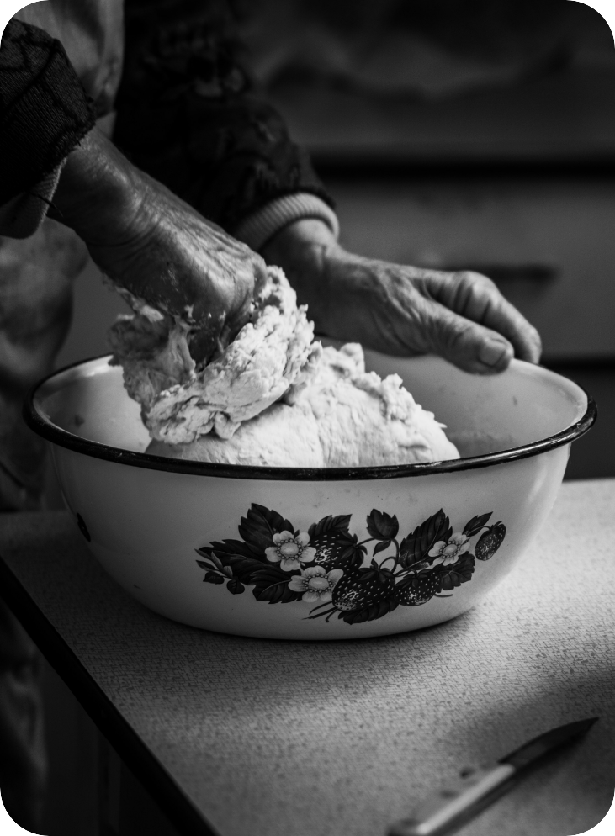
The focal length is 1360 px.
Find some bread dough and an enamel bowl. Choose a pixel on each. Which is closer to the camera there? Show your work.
Bread dough: at (271, 394), depth ~ 78.5 cm
Enamel bowl: at (315, 512), depth ~ 69.8 cm
Depths: 69.8 < 78.5
Closer to the camera: enamel bowl
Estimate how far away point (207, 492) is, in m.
0.701
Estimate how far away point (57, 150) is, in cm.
70.4
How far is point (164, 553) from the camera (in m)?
0.724
